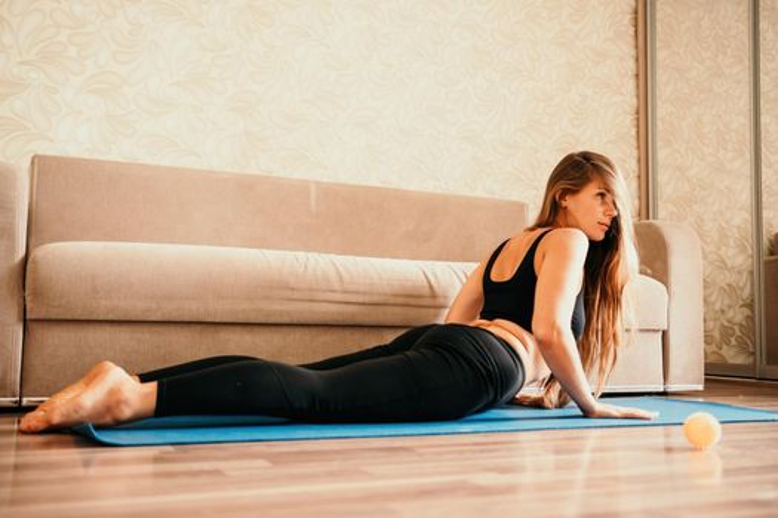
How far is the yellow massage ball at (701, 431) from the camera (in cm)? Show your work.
Edge pixels: (682, 431), (721, 431)
Actual size ≈ 7.2 cm
Apparent size = 721 − 682 = 39 px
Focal length ≈ 800 px
Depth = focal length × actual size ÷ apparent size = 800 × 7.2 ÷ 39 = 147.7 cm
